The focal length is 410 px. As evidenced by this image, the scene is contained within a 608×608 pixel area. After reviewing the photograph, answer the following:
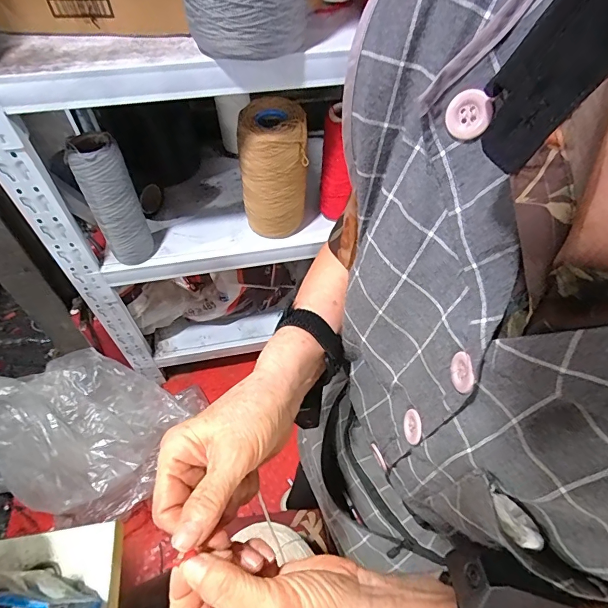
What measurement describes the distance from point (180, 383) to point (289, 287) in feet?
1.711

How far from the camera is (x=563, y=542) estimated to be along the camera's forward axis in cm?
20.4

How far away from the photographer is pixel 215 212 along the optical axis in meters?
1.106

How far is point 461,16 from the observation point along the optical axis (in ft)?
0.683

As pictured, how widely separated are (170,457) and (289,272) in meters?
1.219

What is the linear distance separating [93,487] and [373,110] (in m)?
1.228

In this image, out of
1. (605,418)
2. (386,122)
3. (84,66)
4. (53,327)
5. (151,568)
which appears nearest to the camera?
(605,418)

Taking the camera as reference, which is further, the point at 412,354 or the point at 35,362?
the point at 35,362

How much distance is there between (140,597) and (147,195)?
104.5 cm

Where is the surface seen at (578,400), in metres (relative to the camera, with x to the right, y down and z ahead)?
(0.126, 0.044, 0.187)

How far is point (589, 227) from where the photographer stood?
6.95 inches

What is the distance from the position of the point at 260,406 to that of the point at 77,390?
1.195 metres

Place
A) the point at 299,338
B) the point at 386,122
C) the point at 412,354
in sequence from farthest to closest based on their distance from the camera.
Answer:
the point at 299,338, the point at 412,354, the point at 386,122

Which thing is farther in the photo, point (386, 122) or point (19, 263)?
point (19, 263)

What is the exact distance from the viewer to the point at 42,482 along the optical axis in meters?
1.053

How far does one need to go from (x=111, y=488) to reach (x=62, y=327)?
54.8 cm

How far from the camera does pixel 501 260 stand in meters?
0.217

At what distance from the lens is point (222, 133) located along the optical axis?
120.8 cm

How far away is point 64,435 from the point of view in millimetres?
1147

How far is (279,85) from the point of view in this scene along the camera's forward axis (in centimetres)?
69.8

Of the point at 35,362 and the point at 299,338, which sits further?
the point at 35,362

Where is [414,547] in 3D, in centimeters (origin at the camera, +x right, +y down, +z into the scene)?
(10.4, 22.9, 38.4)

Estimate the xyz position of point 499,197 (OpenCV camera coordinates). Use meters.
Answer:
(0.098, -0.053, 0.204)
